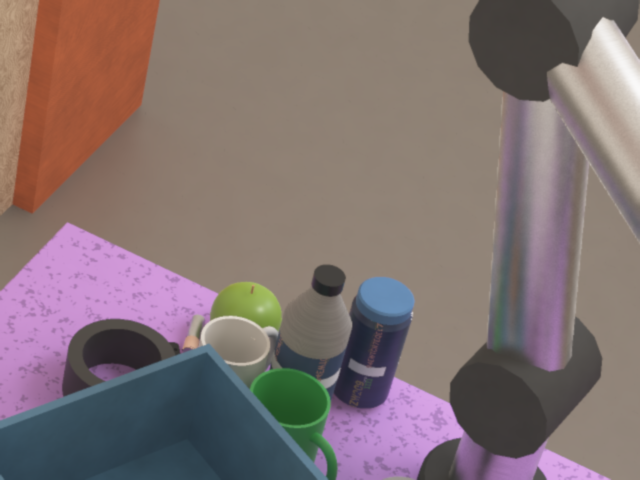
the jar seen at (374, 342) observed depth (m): 1.97
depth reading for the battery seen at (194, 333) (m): 2.05
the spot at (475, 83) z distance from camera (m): 3.74
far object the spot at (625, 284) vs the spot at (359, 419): spot at (625, 284)
